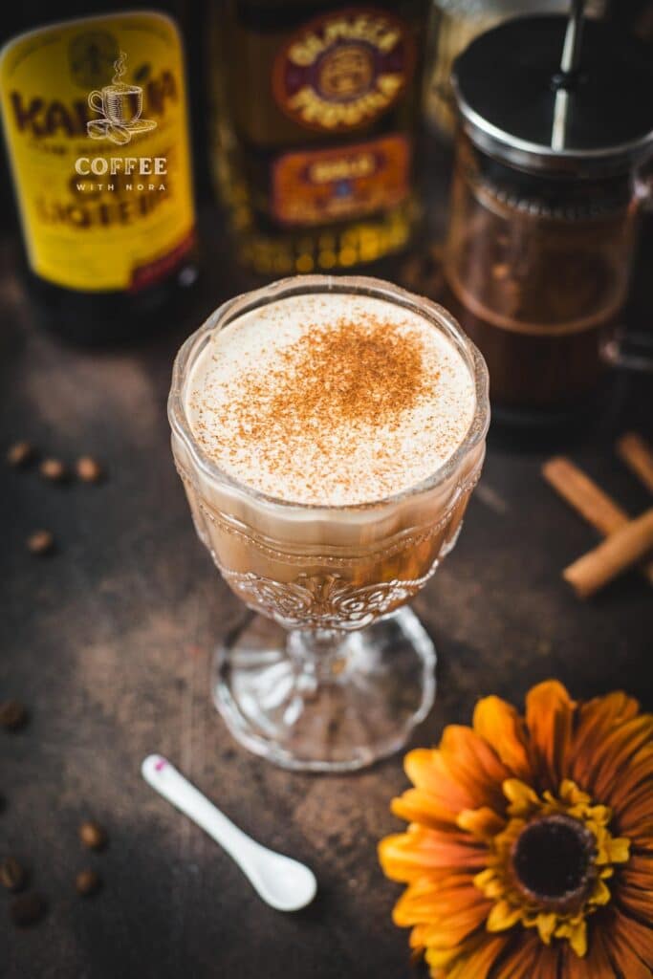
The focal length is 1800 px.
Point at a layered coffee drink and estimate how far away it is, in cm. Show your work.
Pixel: (326, 503)
Opposite edges: (322, 770), (334, 280)
Size in pixels = sqrt((334 - 322)^2 + (770 - 280)^2) = 490 px
Physical size: about 14.6 cm
Distance = focal length * physical size / size in pixels = 1800 * 14.6 / 490 = 53.6 cm
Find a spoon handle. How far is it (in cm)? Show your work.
Pixel: (196, 807)
Opposite edges: (145, 760), (246, 867)
Size in pixels = sqrt((246 - 145)^2 + (867 - 760)^2) = 147 px
Physical size: about 4.8 cm
Distance = focal length * physical size / size in pixels = 1800 * 4.8 / 147 = 58.8 cm
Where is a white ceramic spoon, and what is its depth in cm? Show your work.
Pixel: (237, 843)
Opposite edges: (145, 761), (308, 903)
Size in pixels = sqrt((308 - 145)^2 + (903 - 761)^2) = 216 px
Physical size: about 6.9 cm
Distance = focal length * physical size / size in pixels = 1800 * 6.9 / 216 = 57.5 cm
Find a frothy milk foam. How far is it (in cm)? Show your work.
Pixel: (329, 399)
Opposite edges: (186, 399), (474, 399)
Size in pixels = 474 - 186 = 288 px
Physical size: about 8.6 cm
Distance = focal length * physical size / size in pixels = 1800 * 8.6 / 288 = 53.8 cm
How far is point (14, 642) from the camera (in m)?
0.624
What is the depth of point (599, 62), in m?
0.608
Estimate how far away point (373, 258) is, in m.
0.733
